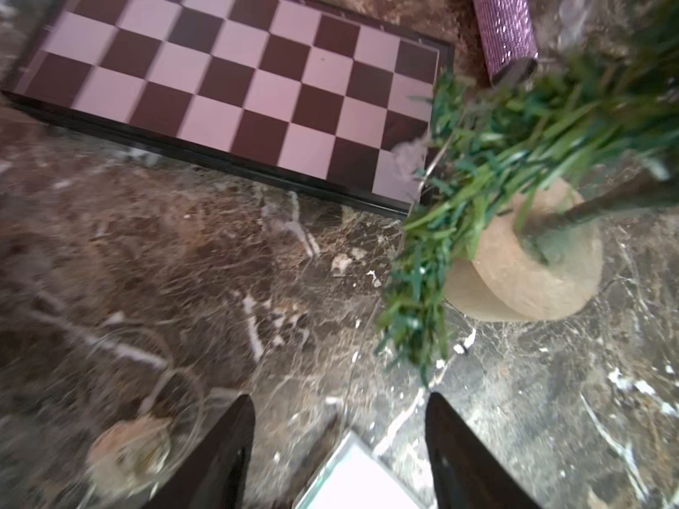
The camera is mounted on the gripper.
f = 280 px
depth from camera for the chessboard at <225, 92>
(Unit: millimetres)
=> about 188 millimetres
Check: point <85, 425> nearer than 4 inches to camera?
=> no
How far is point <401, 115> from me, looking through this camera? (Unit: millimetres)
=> about 205 millimetres
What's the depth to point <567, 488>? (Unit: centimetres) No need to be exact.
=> about 19 centimetres
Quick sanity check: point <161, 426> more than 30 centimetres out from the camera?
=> no
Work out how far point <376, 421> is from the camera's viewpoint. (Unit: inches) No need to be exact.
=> about 7 inches
